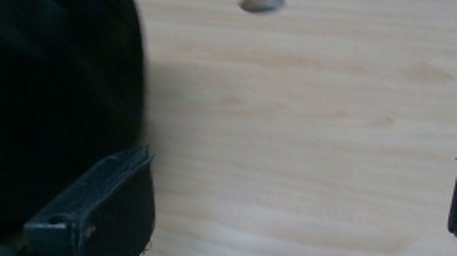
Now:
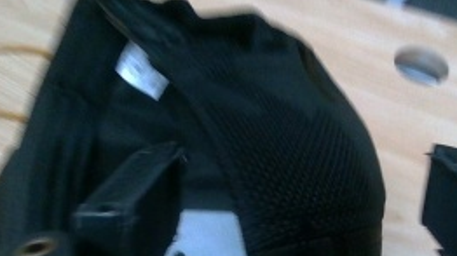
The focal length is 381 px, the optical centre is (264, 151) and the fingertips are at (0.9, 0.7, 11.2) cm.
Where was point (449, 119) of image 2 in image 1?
[283, 32]
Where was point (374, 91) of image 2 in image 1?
[221, 26]
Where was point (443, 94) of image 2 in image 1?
[280, 18]
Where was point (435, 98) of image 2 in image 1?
[272, 21]
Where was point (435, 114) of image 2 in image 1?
[272, 31]
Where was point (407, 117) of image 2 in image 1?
[248, 37]
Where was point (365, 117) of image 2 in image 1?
[211, 43]
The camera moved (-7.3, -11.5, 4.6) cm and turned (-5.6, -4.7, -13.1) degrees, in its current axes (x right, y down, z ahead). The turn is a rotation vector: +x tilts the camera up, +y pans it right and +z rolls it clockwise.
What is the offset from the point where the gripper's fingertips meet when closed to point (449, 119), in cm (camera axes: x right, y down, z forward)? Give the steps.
Same point in image 1: (283, 32)
Lens distortion: small
Without the rotation = (283, 32) rotated by (5.6, 4.7, 13.1) degrees = (348, 0)
Shift in y = 0 - 119 = -119 px
Pixels from centre = 0 - 151 = -151 px
Depth = (focal length * move down - pixels from centre * move ahead) / shift = (381 * (-11.5) - (-151) * 4.6) / (-119) = (-4381.5 - (-694.6)) / (-119) = -3686.9 / (-119) = 31.0 cm
Right of the camera = (x - centre x) * depth / focal length = (449 - 264) * 31.0 / 381 = 15.1 cm
Down from the camera = (y - centre y) * depth / focal length = (119 - 151) * 31.0 / 381 = -2.6 cm
Offset = (right, down, depth) - fingertips = (15.1, -2.6, 31.0) - (0.9, 0.7, 11.2) = (14.2, -3.3, 19.8) cm
Between the fingers? no
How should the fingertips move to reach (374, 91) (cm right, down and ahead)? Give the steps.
Same point in image 1: (221, 26)
Lens distortion: small
Without the rotation = (221, 26) rotated by (5.6, 4.7, 13.1) degrees = (286, -19)
Shift in y = -19 - 91 = -110 px
Pixels from centre = -19 - 151 = -170 px
Depth = (focal length * move down - pixels from centre * move ahead) / shift = (381 * (-11.5) - (-170) * 4.6) / (-110) = (-4381.5 - (-782)) / (-110) = -3599.5 / (-110) = 32.7 cm
Right of the camera = (x - centre x) * depth / focal length = (374 - 264) * 32.7 / 381 = 9.4 cm
Down from the camera = (y - centre y) * depth / focal length = (91 - 151) * 32.7 / 381 = -5.1 cm
Offset = (right, down, depth) - fingertips = (9.4, -5.1, 32.7) - (0.9, 0.7, 11.2) = (8.5, -5.8, 21.5) cm
Between the fingers? no
